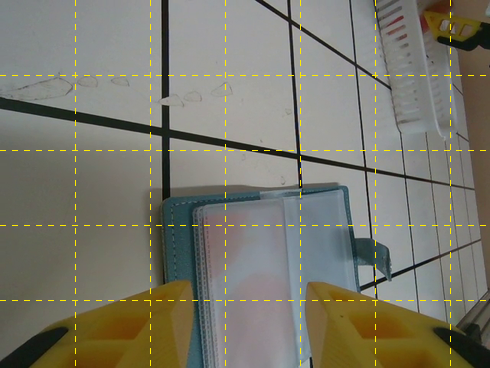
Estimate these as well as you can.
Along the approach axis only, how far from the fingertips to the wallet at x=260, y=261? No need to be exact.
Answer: About 5 cm along the axis.
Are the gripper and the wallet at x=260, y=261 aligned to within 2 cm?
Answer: No
